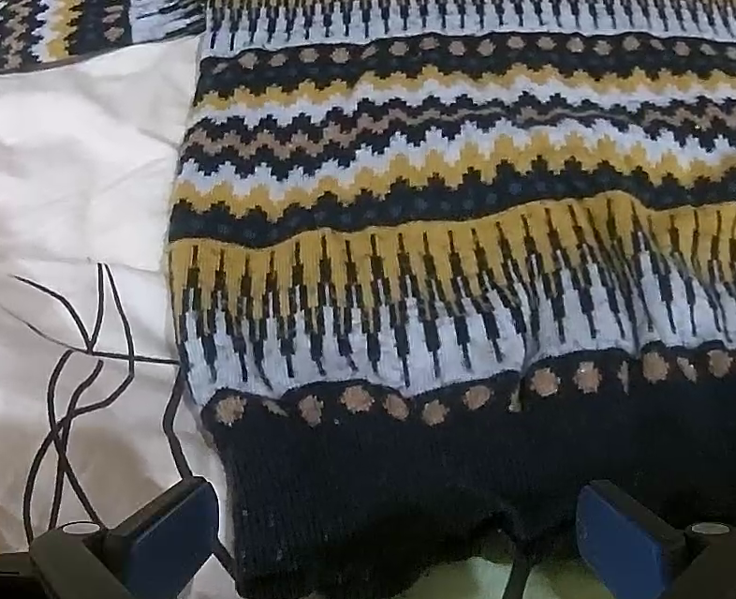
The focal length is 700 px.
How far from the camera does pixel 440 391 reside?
0.818ft

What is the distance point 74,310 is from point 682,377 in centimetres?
23.5

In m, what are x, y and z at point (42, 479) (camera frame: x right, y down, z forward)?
(-0.091, 0.049, 0.174)

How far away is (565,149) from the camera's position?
310 millimetres

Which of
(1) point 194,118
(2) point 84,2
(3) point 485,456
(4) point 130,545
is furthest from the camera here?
(2) point 84,2

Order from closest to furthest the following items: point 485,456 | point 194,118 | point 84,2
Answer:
1. point 485,456
2. point 194,118
3. point 84,2

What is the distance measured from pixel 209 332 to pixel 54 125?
0.588ft

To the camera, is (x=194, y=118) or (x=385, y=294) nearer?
(x=385, y=294)

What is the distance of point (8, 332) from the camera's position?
222 millimetres

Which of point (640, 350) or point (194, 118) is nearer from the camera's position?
point (640, 350)

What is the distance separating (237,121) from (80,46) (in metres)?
0.14

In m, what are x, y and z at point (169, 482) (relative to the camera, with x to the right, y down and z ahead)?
(-0.061, 0.055, 0.203)

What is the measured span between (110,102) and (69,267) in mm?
116

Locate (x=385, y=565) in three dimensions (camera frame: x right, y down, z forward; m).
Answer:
(0.005, 0.077, 0.191)

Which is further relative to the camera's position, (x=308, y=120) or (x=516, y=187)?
(x=308, y=120)

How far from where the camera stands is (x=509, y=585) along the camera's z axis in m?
0.20

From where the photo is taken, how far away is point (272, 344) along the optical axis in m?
0.26

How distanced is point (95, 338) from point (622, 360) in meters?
0.20

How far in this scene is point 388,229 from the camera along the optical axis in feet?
0.97

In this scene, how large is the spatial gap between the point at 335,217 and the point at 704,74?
22.8 centimetres

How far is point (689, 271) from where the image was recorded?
0.28 meters

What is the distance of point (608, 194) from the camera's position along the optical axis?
0.967 ft

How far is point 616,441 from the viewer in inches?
8.88
